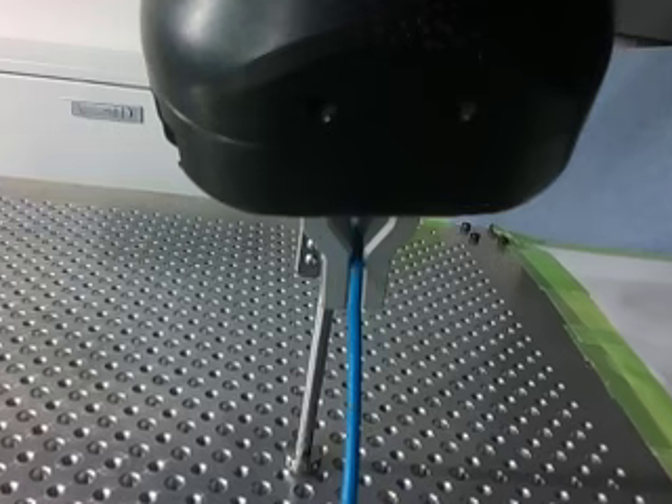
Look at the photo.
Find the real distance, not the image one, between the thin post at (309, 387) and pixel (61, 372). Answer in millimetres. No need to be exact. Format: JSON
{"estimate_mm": 153}
